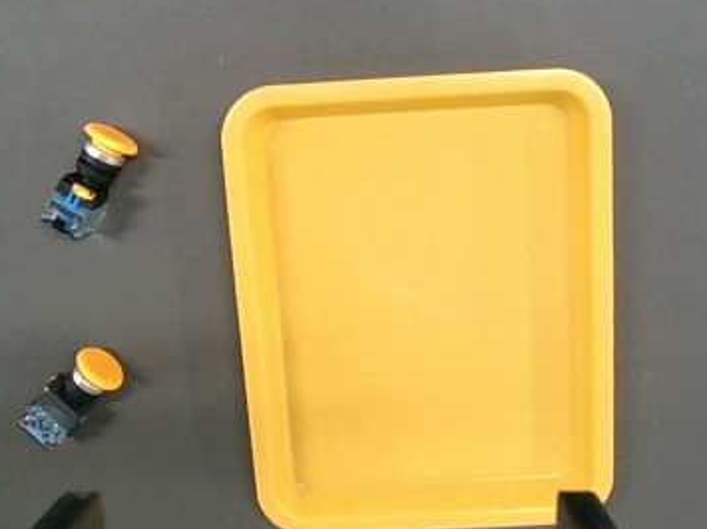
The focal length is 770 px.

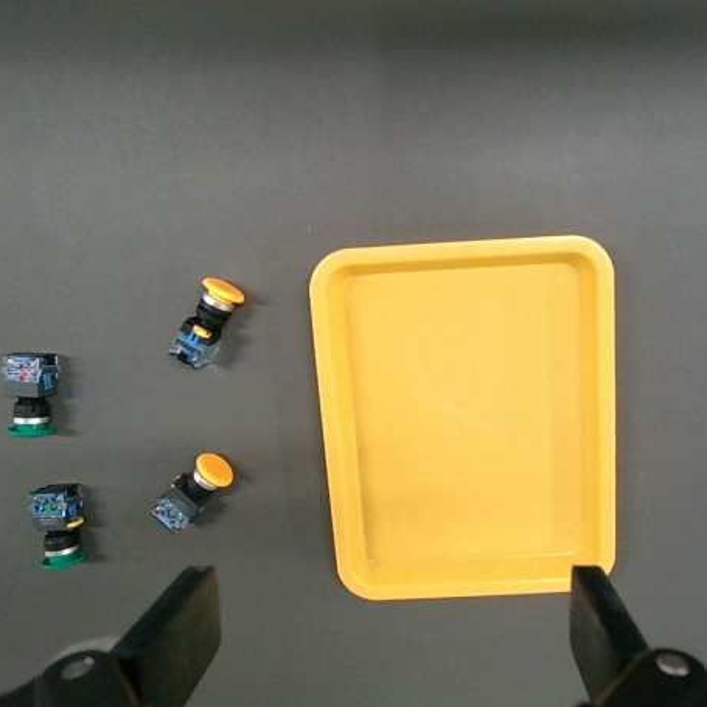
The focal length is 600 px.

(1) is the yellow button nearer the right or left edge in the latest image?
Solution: Left
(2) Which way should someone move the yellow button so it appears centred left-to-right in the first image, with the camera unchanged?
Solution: Right
